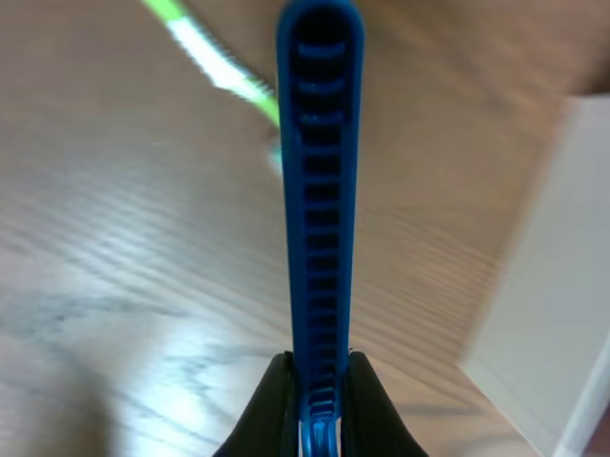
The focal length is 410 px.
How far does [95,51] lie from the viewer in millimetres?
194

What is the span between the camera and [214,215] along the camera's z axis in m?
0.225

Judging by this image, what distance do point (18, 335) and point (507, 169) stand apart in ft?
0.972

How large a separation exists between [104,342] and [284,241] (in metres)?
0.115

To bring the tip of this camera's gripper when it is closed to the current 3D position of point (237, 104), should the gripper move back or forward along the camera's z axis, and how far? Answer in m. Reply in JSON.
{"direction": "forward", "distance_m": 0.117}

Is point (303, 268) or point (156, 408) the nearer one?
point (303, 268)

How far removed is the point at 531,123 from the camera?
24.6 cm

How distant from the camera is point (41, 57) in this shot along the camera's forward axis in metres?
0.190

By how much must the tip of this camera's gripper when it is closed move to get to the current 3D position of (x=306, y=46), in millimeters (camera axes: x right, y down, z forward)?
(0, -58, -40)

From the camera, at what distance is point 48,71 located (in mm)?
192

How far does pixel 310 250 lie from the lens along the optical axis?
7.1cm

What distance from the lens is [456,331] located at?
0.277 meters

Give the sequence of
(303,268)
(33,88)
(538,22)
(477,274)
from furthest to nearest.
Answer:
(477,274) > (538,22) > (33,88) > (303,268)

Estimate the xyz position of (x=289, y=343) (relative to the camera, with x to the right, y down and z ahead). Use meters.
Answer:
(-0.010, 0.071, 0.255)

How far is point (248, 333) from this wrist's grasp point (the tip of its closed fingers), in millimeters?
159

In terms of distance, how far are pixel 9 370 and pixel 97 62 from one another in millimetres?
172

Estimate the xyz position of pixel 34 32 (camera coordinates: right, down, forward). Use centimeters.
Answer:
(-12.3, -8.9, 18.7)

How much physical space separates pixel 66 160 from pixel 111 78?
0.046 meters

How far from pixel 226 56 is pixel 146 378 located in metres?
0.186

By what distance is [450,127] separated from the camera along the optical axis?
0.237 meters

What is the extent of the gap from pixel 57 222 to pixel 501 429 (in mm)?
331

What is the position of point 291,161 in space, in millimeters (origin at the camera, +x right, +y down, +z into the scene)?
(-2, -10, 63)

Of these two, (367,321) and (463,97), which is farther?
(367,321)

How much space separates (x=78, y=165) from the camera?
20.5cm

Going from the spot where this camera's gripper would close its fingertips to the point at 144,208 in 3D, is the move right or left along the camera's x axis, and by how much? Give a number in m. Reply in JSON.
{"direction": "left", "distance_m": 0.084}

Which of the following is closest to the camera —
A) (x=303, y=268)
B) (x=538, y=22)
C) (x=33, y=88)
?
(x=303, y=268)

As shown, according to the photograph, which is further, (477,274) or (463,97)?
(477,274)
